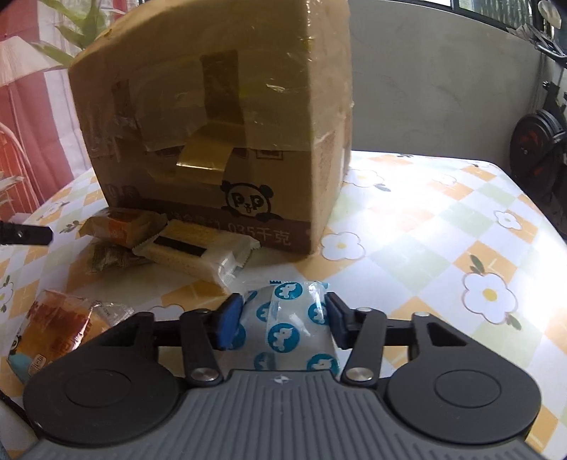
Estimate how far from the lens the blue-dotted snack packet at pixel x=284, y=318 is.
Approximately 115 millimetres.
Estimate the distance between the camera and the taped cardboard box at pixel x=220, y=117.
Approximately 170 millimetres.
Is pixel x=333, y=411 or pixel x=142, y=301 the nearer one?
Pixel x=333, y=411.
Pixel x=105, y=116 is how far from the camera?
Approximately 208 millimetres.
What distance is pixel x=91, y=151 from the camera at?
Approximately 252 millimetres.
